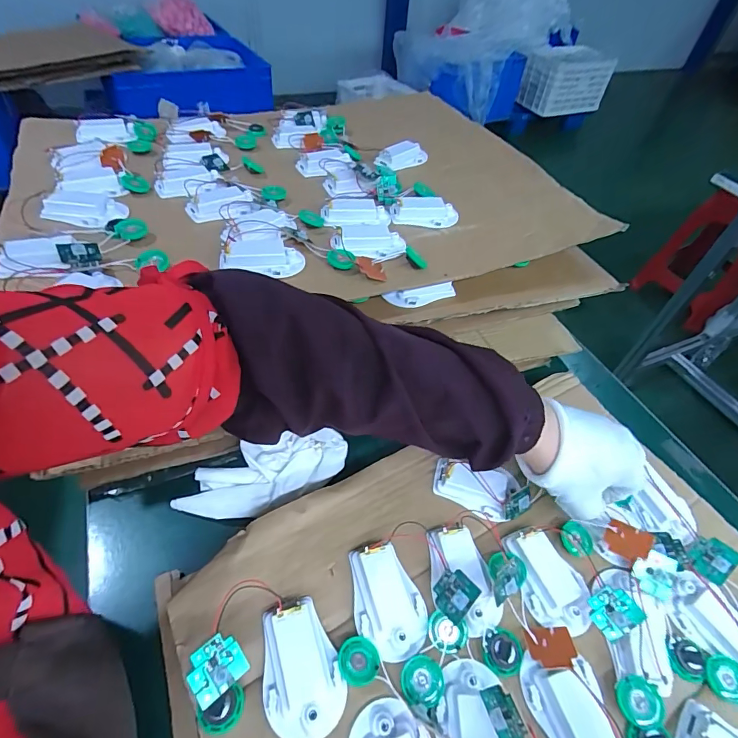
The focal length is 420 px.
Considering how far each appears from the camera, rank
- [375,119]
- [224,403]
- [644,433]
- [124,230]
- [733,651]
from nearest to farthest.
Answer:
[224,403] < [733,651] < [124,230] < [644,433] < [375,119]

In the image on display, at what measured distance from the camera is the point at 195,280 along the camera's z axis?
25.2cm

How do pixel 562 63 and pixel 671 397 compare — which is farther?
pixel 562 63

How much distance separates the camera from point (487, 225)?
495mm

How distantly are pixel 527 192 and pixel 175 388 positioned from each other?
0.498 metres

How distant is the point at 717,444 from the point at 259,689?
1.498m

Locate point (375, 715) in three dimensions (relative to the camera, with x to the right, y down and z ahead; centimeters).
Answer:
(0.4, 22.6, 27.4)

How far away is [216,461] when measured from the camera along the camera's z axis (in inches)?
16.35

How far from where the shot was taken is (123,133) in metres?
0.565

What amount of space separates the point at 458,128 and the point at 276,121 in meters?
0.271

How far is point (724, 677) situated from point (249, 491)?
39.1 centimetres

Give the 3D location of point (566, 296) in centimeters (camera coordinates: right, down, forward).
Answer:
(22.2, -8.2, 47.1)

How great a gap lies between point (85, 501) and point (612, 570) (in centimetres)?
46.3

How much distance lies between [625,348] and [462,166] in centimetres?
106.5

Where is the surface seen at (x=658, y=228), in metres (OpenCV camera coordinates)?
(1.012, -0.491, 1.466)

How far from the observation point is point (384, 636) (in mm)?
302

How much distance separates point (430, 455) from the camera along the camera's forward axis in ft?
1.328

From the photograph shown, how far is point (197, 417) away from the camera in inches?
9.38

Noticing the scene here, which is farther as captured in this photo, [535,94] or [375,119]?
[535,94]

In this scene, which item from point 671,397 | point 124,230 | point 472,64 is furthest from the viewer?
point 472,64

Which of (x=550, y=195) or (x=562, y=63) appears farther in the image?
(x=562, y=63)

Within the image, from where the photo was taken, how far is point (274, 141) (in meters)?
0.599

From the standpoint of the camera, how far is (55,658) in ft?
0.667
